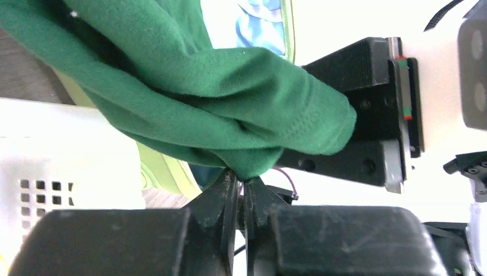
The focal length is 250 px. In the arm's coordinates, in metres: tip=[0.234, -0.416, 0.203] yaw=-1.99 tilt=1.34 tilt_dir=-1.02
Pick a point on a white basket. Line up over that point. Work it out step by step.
White basket: pixel (70, 161)
Going straight down, the gripper lands at: (239, 169)
Gap right in the picture ≈ -0.027 m
Gap up in the picture ≈ 0.004 m
Picture right, in the arm's axes = (cos(yaw), sin(yaw)) = (cos(-1.99), sin(-1.99)) = (-0.407, -0.913)
Picture up, in the arm's axes = (-sin(yaw), cos(yaw)) = (0.913, -0.407)
Move = gap right × picture right + gap up × picture up = -0.027 × (-0.407, -0.913) + 0.004 × (0.913, -0.407) = (0.015, 0.023) m
Goal = tip + move = (0.234, -0.416) + (0.015, 0.023) = (0.249, -0.393) m
Distance to move = √(0.015² + 0.023²) = 0.027 m
Already lined up (within 0.02 m)? 0.027 ≥ 0.02, so no
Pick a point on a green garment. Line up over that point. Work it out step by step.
Green garment: pixel (220, 106)
Going straight down, the gripper lands at: (239, 169)
Gap right in the picture ≈ -0.043 m
Gap up in the picture ≈ 0.030 m
Picture right, in the arm's axes = (cos(yaw), sin(yaw)) = (cos(-1.99), sin(-1.99)) = (-0.407, -0.913)
Picture up, in the arm's axes = (-sin(yaw), cos(yaw)) = (0.913, -0.407)
Move = gap right × picture right + gap up × picture up = -0.043 × (-0.407, -0.913) + 0.030 × (0.913, -0.407) = (0.045, 0.027) m
Goal = tip + move = (0.234, -0.416) + (0.045, 0.027) = (0.279, -0.389) m
Distance to move = √(0.045² + 0.027²) = 0.052 m
Already lined up (within 0.02 m)? 0.052 ≥ 0.02, so no
